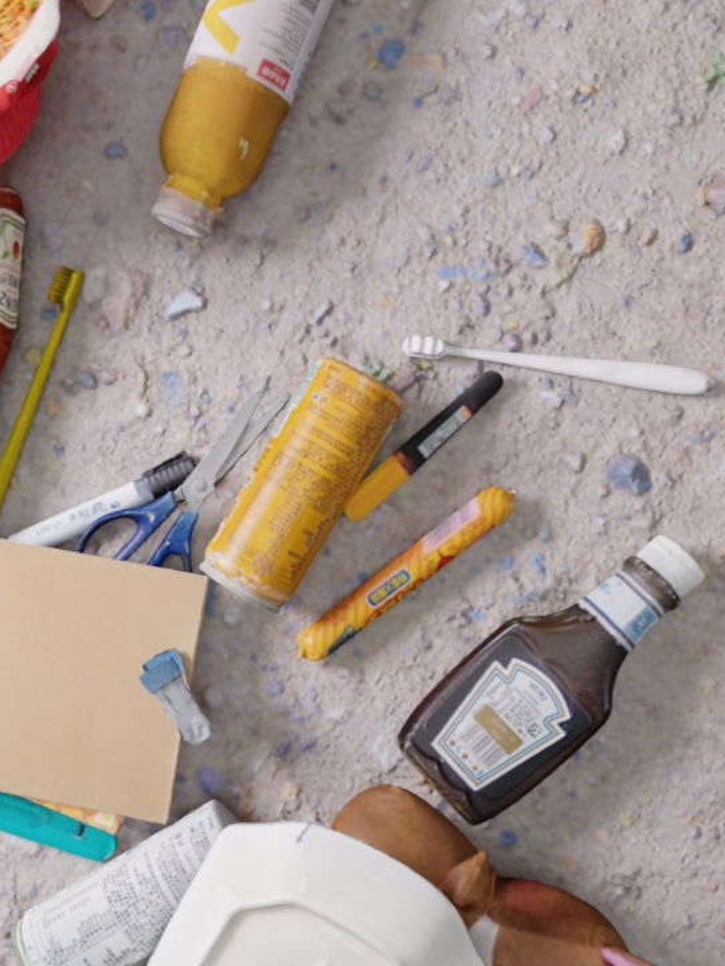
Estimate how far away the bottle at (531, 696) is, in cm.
71.0
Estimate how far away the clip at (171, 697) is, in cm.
71.2
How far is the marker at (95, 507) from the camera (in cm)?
75.6
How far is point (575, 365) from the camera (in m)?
0.717
